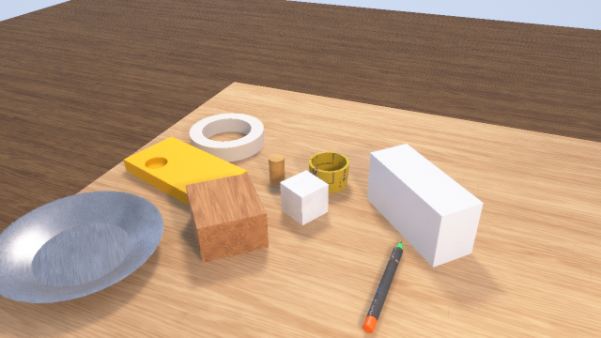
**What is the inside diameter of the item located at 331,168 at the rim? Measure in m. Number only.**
0.047

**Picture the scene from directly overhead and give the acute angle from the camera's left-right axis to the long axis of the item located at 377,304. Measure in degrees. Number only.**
67

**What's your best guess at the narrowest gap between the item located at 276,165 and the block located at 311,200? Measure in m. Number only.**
0.046

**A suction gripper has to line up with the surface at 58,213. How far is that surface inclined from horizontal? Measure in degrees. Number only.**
30

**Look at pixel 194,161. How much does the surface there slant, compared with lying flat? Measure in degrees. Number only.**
0

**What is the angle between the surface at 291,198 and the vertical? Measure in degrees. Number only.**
0

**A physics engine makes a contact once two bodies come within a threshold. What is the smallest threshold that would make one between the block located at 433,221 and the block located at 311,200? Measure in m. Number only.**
0.059

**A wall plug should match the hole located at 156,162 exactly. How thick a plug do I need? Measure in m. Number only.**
0.031

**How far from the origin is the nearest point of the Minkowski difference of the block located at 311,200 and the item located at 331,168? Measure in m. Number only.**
0.018

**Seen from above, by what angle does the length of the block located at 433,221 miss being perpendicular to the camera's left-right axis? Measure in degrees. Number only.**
24

